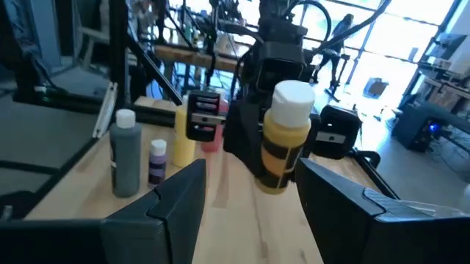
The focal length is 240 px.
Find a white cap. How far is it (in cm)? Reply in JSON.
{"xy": [294, 94], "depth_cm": 15.0}
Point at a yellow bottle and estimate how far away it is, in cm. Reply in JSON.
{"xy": [185, 145], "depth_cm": 52.7}
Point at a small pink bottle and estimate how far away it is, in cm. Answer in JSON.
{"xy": [209, 147], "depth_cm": 62.2}
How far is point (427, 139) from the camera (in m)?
2.83
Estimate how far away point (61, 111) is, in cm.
65.3
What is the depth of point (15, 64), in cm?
58.1
